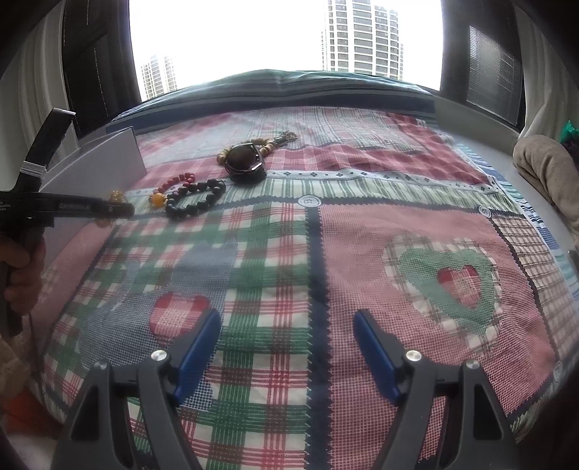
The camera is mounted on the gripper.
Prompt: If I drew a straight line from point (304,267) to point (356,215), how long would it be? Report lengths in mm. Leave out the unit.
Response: 82

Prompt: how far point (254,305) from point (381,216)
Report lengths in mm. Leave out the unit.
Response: 146

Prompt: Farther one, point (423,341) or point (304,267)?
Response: point (304,267)

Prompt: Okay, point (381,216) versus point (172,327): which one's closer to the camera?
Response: point (172,327)

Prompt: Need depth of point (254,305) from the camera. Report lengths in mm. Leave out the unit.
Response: 146

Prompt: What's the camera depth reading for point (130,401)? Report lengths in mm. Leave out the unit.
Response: 90

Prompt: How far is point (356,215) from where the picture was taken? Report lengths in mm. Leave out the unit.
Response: 204

